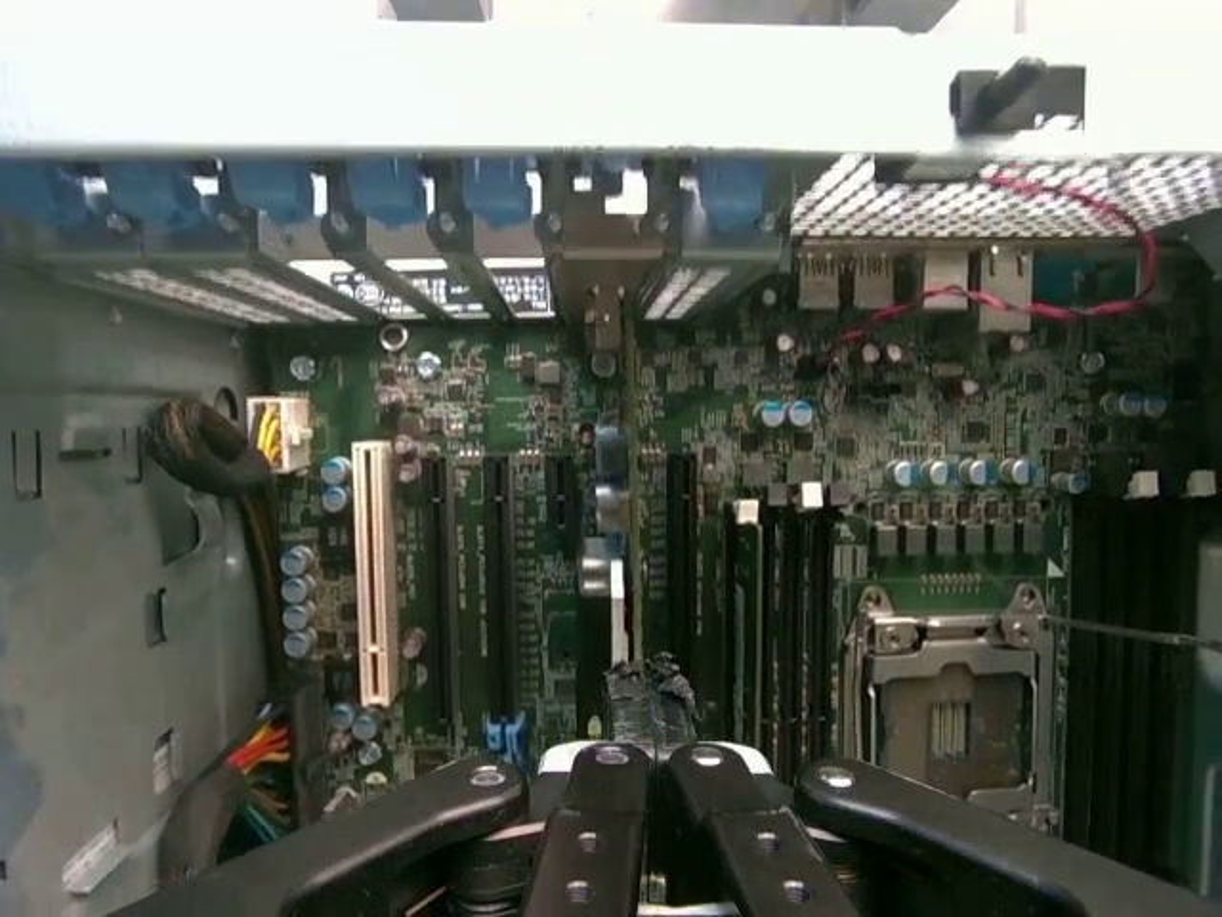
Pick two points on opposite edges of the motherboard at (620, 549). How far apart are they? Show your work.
Real span ≈ 27.0 cm
Edge pixels: (284, 555), (1069, 543)
Span in pixels = √((1069 − 284)² + (555 − 543)²) = 785 px
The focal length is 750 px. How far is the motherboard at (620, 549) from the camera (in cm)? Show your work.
Depth = focal length × real span / span in pixels = 750 × 27.0 / 785 = 25.8 cm
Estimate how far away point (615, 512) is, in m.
0.195
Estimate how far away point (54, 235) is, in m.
0.140
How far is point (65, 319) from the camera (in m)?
0.160
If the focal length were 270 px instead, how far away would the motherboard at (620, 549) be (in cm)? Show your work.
Depth = focal length × real span / span in pixels = 270 × 27.0 / 785 = 9.3 cm
